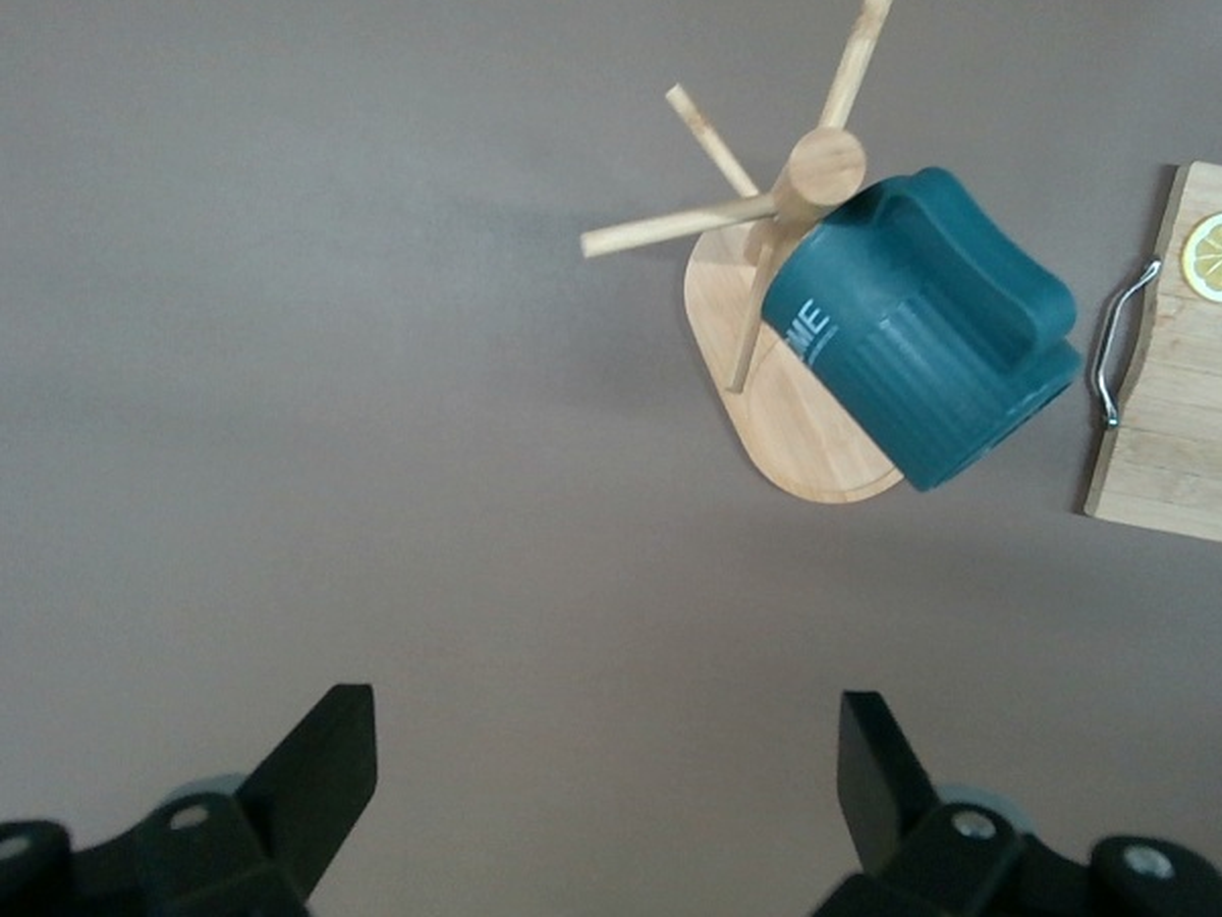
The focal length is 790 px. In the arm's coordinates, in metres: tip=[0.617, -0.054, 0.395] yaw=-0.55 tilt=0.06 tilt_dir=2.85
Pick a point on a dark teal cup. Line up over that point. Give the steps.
Dark teal cup: pixel (911, 306)
Where the gripper would land: (674, 466)
Offset right in the picture ≈ 0.094 m
Offset up in the picture ≈ 0.094 m
Picture right, in the arm's axes = (cos(yaw), sin(yaw)) = (cos(-0.55), sin(-0.55)) = (0.853, -0.523)
Picture up, in the arm's axes = (-sin(yaw), cos(yaw)) = (0.523, 0.853)
Move = offset right · picture right + offset up · picture up = 0.094 · (0.853, -0.523) + 0.094 · (0.523, 0.853) = (0.129, 0.031) m
Goal = tip + move = (0.617, -0.054) + (0.129, 0.031) = (0.746, -0.023) m
Distance to move = √(0.129² + 0.031²) = 0.133 m
Lined up before the move (within 0.02 m)? 0.133 ≥ 0.02, so no
